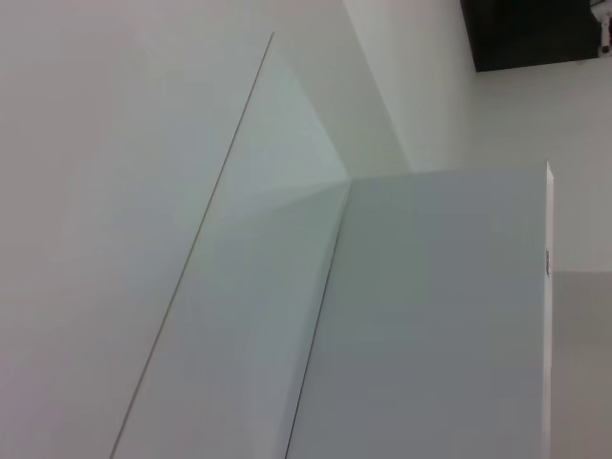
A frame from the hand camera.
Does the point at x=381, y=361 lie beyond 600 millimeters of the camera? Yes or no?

Yes

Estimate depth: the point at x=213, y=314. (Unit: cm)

79 centimeters

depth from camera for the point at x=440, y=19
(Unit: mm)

2120 millimeters

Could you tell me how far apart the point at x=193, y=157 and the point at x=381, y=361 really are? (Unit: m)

0.46 meters

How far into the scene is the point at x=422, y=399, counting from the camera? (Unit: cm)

90 centimeters

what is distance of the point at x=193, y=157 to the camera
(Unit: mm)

764 millimeters

